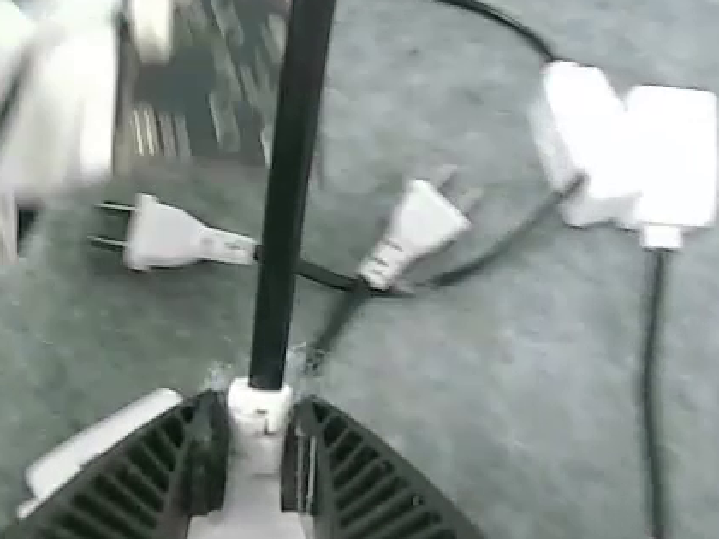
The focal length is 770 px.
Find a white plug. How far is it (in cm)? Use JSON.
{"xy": [579, 117], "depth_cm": 26.8}
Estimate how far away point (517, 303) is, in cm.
26.7
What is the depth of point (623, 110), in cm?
28.6
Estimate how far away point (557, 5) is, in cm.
29.4
